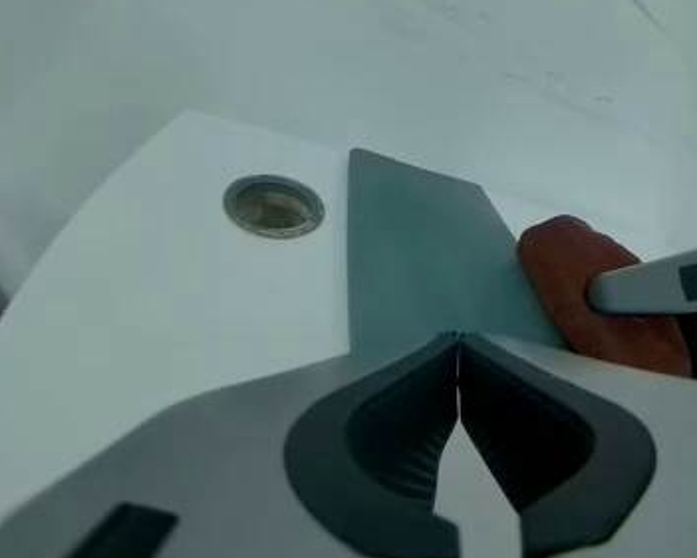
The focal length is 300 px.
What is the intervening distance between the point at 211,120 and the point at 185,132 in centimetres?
3.9

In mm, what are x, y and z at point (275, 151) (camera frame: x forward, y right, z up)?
(271, -73, 112)

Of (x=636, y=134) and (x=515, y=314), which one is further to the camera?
(x=636, y=134)

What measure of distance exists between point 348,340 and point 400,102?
0.25 m

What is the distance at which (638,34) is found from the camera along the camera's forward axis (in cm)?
17.1

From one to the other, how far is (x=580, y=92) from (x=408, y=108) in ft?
0.76

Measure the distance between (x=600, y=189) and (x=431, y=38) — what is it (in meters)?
0.36

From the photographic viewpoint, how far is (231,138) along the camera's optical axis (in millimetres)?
265

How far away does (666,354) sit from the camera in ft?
0.38

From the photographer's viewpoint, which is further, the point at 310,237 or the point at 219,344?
the point at 310,237

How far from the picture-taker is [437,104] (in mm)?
279

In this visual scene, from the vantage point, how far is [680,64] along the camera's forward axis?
177 millimetres

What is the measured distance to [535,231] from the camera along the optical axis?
0.19m

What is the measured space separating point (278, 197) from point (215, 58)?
0.18m

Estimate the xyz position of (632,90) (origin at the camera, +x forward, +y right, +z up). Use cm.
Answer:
(22.6, 37.2, 24.6)

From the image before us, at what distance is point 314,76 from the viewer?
0.879 ft

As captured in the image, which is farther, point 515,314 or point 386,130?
point 386,130

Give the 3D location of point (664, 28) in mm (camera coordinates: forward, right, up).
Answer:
(151, 393, 318)

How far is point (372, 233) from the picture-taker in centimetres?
21.8

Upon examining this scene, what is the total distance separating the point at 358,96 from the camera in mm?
280

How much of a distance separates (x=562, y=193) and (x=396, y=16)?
344 mm
